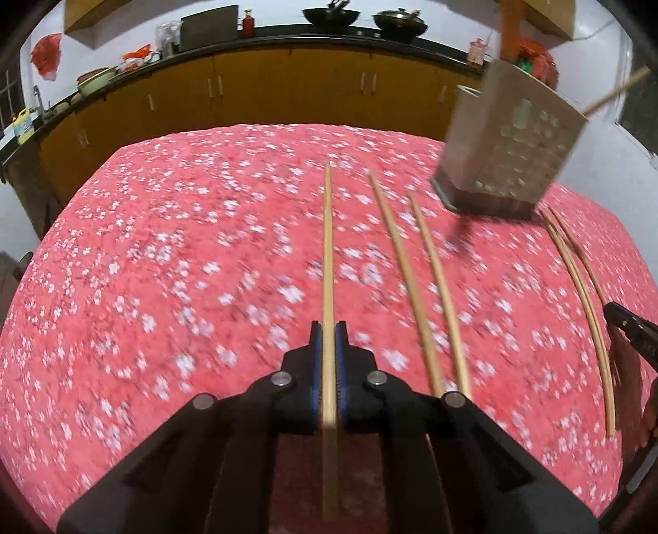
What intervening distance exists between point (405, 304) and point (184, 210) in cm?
18.6

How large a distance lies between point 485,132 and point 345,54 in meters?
1.161

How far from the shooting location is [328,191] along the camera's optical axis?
0.664 feet

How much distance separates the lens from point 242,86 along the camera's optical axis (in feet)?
3.151

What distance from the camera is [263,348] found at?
0.123m

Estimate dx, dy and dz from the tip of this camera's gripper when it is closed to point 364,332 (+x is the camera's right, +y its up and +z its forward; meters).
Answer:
(0.020, 0.000, 0.002)

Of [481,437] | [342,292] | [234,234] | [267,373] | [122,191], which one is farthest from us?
[122,191]

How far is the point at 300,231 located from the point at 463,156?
0.482 ft

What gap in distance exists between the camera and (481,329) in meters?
0.135

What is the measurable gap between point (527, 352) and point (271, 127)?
1.181ft

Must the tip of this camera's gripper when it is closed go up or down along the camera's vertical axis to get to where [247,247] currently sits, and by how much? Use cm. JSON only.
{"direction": "up", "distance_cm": 4.9}

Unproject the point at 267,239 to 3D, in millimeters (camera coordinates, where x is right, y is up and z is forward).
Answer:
(-41, 19, 168)

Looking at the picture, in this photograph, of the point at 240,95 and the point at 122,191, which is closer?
the point at 122,191

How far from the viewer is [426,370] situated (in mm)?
120

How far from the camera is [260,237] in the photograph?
0.557 ft

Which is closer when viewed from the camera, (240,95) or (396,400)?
(396,400)

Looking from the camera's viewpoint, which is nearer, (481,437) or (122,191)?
(481,437)

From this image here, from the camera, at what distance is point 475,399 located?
4.25 inches

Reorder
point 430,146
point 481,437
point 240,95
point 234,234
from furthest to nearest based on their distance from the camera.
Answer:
point 240,95 > point 430,146 > point 234,234 > point 481,437

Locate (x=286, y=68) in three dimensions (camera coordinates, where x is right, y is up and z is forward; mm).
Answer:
(-201, 949, 915)

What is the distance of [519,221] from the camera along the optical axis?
0.212 m

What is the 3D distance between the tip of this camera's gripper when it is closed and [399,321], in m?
0.042

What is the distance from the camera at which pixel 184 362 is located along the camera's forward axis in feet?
0.368

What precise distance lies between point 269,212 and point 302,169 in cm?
6.8

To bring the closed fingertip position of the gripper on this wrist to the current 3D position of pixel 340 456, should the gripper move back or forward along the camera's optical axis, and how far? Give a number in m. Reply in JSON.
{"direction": "back", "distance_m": 0.039}

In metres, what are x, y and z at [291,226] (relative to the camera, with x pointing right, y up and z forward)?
(-0.026, 0.030, 0.178)

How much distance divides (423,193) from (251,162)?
0.173 meters
